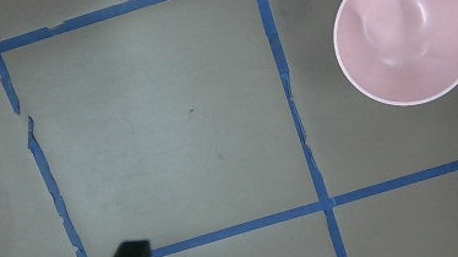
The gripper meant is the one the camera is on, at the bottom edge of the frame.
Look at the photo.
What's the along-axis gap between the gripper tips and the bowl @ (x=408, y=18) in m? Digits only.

0.355

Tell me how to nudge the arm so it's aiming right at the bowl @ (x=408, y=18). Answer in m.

0.100 to the right; 0.045 up

